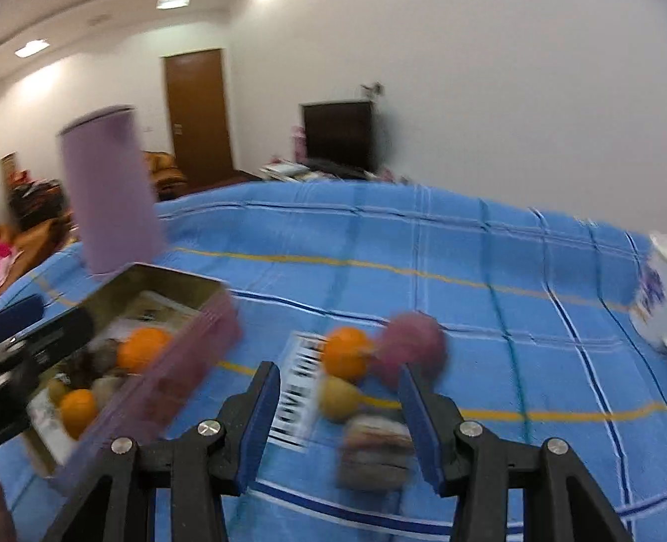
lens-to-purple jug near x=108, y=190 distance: 30.1 centimetres
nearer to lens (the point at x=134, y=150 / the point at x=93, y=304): The point at x=93, y=304
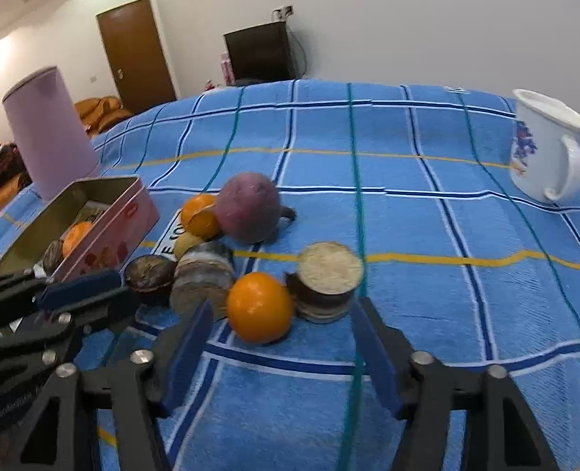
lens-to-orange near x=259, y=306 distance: 13.4 centimetres
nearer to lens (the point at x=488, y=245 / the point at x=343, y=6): The point at x=488, y=245
